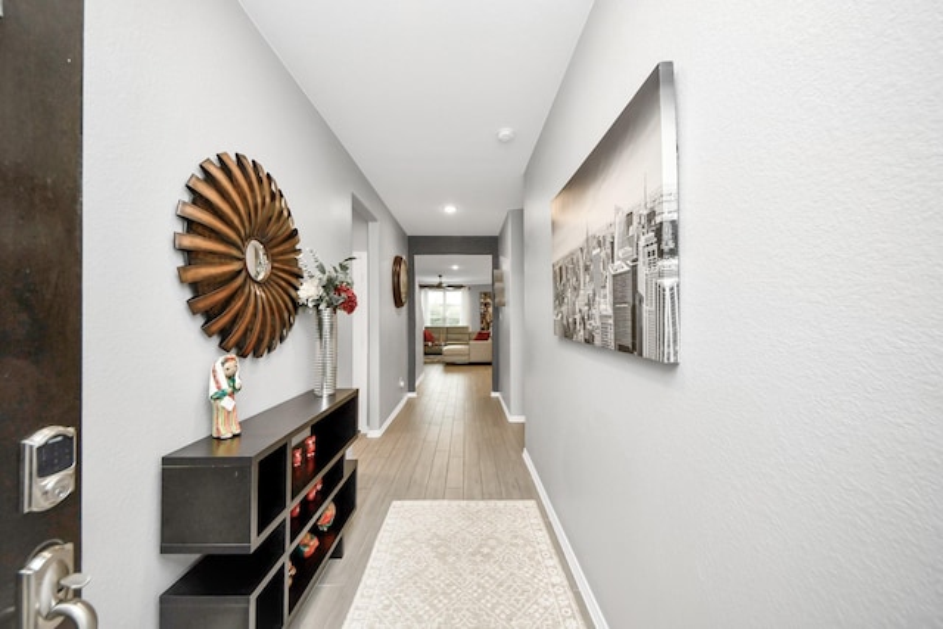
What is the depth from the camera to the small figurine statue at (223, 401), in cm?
143.5
